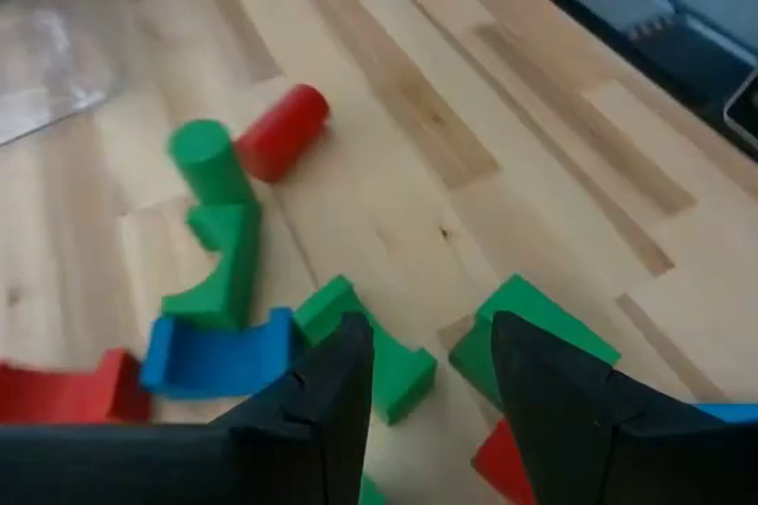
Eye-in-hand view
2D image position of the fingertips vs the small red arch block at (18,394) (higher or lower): higher
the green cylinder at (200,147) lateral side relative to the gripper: left
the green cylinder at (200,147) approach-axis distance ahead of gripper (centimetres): 11.9
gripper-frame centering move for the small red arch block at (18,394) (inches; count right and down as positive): -6.6, 2.6
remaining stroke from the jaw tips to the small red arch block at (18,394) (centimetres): 6.3
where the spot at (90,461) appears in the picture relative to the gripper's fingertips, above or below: below
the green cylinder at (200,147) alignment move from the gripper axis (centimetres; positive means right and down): -9.9, -3.1
